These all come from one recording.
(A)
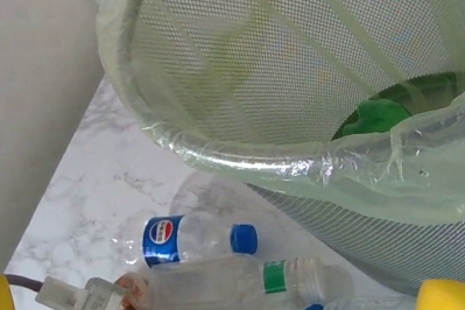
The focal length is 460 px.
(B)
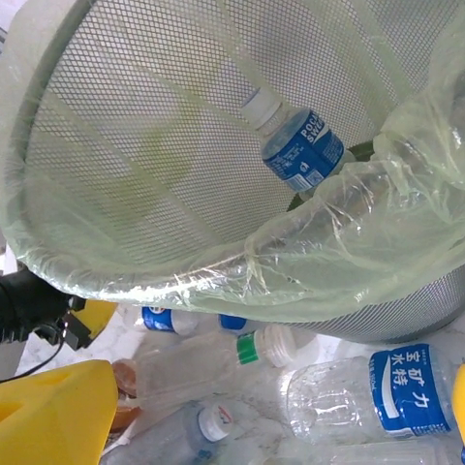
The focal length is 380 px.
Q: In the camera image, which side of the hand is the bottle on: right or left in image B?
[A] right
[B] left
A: [A] right
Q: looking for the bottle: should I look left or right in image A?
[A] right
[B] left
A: [B] left
